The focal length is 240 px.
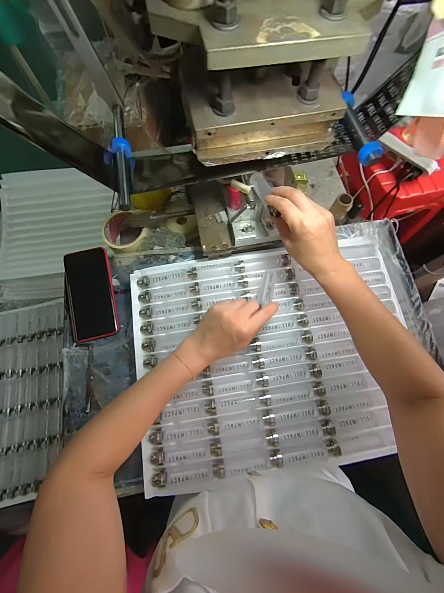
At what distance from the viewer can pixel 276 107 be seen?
0.852ft

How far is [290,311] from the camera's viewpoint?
1.308 ft

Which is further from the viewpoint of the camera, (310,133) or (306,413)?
(306,413)

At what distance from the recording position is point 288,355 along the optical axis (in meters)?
0.374

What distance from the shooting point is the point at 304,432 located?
0.347m

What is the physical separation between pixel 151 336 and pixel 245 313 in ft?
0.552

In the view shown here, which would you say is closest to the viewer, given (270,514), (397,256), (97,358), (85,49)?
(270,514)

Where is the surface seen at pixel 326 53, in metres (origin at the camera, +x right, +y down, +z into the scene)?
(0.090, -0.208, 0.203)

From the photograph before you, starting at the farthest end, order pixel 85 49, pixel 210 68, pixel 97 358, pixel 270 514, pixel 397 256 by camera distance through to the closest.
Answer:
1. pixel 397 256
2. pixel 97 358
3. pixel 85 49
4. pixel 270 514
5. pixel 210 68

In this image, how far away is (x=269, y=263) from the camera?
0.421 metres

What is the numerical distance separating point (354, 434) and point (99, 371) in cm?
41.4

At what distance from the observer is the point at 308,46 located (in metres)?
0.196

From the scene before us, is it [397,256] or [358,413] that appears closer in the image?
[358,413]

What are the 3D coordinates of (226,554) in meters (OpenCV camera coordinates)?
(0.004, 0.224, 0.205)

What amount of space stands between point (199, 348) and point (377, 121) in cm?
38.2

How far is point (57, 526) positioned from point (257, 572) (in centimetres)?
17.1

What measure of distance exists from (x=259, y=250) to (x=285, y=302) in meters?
0.105

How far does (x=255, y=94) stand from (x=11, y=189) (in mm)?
899

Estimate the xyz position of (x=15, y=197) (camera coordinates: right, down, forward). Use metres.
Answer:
(-0.684, -0.328, 0.782)

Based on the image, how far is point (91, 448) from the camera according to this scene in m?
0.255

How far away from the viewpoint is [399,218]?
2.785 ft

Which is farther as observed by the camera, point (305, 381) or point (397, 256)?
point (397, 256)

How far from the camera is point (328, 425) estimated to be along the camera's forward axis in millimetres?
350
